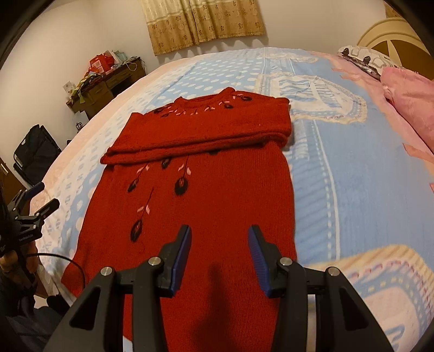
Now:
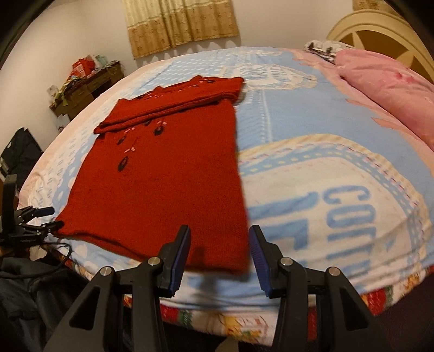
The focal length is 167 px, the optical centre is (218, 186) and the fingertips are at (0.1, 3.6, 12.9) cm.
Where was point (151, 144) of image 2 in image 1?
[172, 210]
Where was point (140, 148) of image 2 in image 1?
[156, 212]
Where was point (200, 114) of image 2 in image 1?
[238, 163]
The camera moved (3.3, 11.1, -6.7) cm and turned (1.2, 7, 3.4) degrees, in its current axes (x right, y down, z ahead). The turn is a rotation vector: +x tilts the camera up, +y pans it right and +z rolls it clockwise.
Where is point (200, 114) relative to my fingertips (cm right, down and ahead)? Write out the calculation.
In image 1: (238, 163)
Lens distortion: too large to triangulate
Depth ≈ 29.0 cm
Right of the camera ≈ -3.4 cm
Down from the camera ≈ -13.4 cm
Offset = (right, down, depth) - fingertips = (-3.4, -13.4, 29.0) - (0.1, 3.6, 12.9) = (-3.5, -17.0, 16.1) cm
Is that point where the fingertips would close? no
